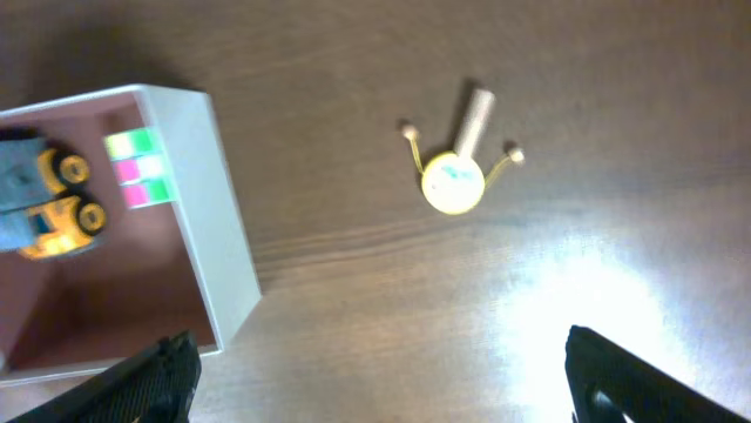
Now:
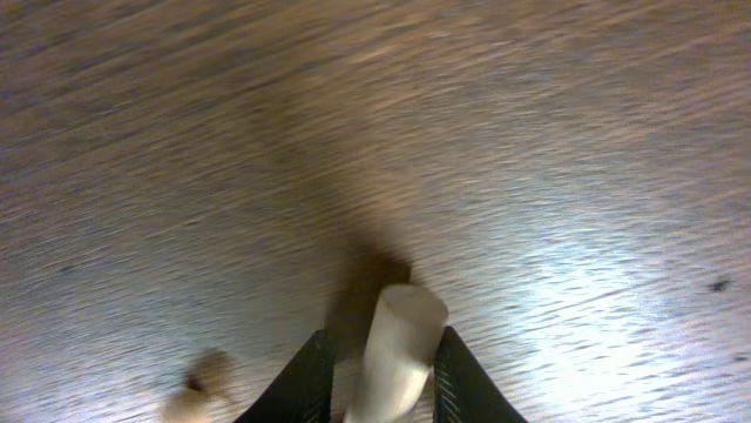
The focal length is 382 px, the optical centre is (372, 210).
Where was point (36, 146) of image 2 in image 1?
[391, 42]
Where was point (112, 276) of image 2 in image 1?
[400, 84]
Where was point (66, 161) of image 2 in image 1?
[398, 47]
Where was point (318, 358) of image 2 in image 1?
on the gripper
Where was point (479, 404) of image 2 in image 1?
on the gripper
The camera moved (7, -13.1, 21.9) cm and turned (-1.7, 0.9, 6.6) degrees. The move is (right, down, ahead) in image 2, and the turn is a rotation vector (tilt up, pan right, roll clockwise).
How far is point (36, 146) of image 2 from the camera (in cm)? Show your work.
In image 1: (391, 42)
Lens distortion: small
Without the rotation = (391, 42) rotated by (1.7, -0.9, -6.6) degrees = (365, 28)
Disparity in x = 365 − 36 = 329 px
Pixels from centre = 365 − 372 = -7 px
Depth = (focal length × move right − pixels from centre × move ahead) / disparity = (382 × 7 − (-7) × 21.9) / 329 = (2674 − (-153.3)) / 329 = 2827.3 / 329 = 8.6 cm
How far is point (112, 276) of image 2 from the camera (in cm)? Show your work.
In image 1: (400, 84)
Lens distortion: small
Without the rotation = (400, 84) rotated by (1.7, -0.9, -6.6) degrees = (379, 69)
Disparity in x = 379 − 112 = 267 px
Pixels from centre = 379 − 372 = 7 px
Depth = (focal length × move right − pixels from centre × move ahead) / disparity = (382 × 7 − 7 × 21.9) / 267 = (2674 − 153.3) / 267 = 2520.7 / 267 = 9.4 cm
